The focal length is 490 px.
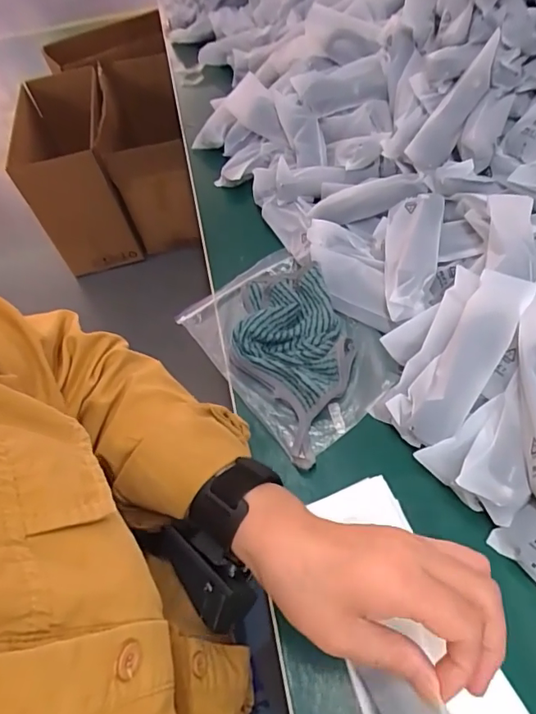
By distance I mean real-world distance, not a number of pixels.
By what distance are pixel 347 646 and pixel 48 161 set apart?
1553 millimetres

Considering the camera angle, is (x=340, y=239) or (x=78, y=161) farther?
(x=78, y=161)

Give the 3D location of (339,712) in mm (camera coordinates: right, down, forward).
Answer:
(45, 217, 311)

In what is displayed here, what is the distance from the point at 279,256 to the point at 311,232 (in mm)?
56

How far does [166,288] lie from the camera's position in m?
1.717

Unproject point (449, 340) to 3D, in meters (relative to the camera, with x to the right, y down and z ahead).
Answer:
(0.148, -0.014, 0.390)

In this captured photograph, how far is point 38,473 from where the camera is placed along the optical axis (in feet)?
0.732

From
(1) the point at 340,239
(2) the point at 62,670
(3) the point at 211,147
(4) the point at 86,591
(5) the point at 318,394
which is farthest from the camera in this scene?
(3) the point at 211,147

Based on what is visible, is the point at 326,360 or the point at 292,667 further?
the point at 326,360

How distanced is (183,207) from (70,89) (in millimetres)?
667

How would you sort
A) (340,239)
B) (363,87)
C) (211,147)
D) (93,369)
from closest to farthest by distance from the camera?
(93,369)
(340,239)
(363,87)
(211,147)

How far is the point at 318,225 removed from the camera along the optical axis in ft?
1.660

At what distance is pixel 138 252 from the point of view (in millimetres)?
1662

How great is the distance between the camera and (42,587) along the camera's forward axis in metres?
0.198

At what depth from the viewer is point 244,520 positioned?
289 millimetres

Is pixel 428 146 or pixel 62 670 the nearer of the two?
pixel 62 670

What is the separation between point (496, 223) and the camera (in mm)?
398

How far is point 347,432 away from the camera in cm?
42.1

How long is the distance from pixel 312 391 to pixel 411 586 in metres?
0.205

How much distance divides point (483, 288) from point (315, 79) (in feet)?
1.300

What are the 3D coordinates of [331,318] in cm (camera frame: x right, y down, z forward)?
(6.3, -3.8, 47.2)

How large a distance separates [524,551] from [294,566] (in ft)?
0.576

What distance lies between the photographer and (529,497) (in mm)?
336
